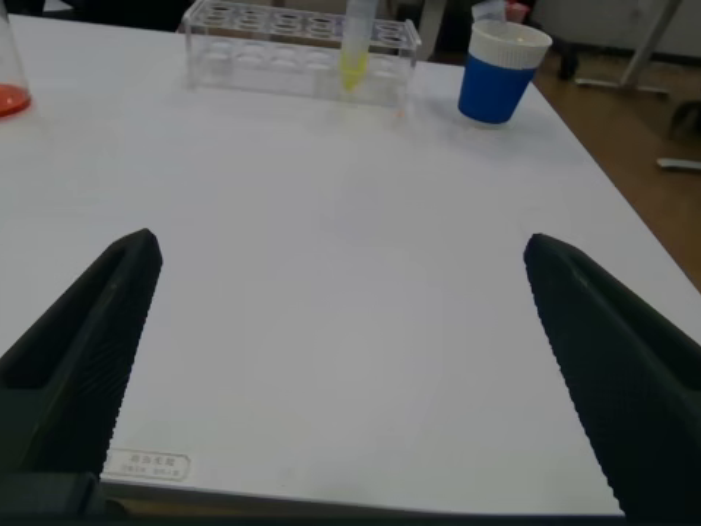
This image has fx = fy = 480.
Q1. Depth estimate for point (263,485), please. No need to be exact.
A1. 0.21 m

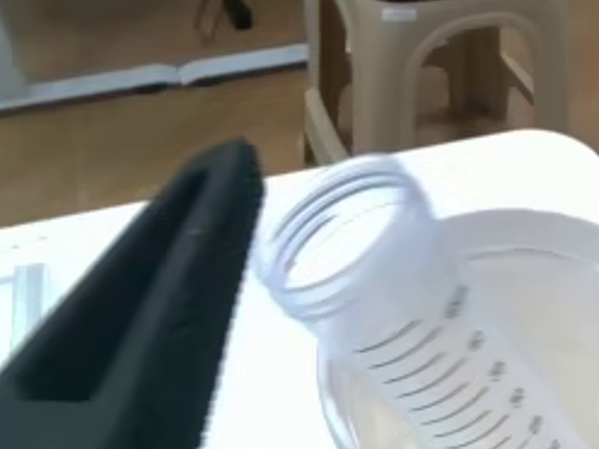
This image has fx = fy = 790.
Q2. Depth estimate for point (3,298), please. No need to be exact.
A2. 0.19 m

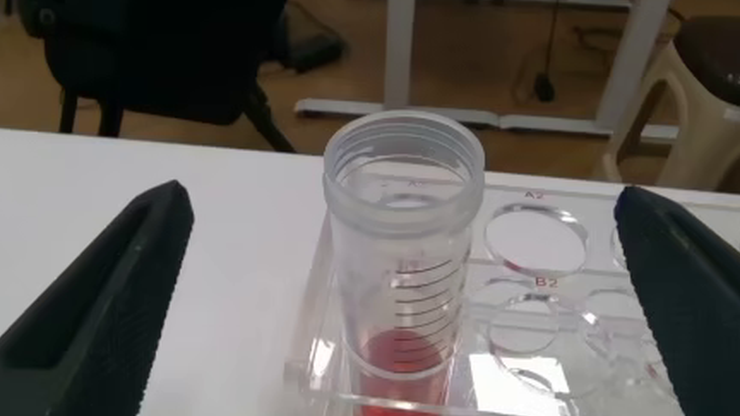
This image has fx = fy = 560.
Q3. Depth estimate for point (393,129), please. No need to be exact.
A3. 0.11 m

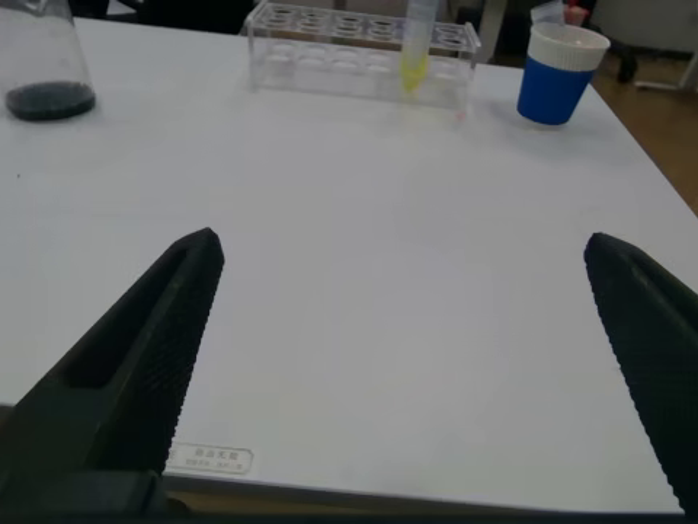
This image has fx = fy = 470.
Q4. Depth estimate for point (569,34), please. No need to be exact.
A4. 0.48 m

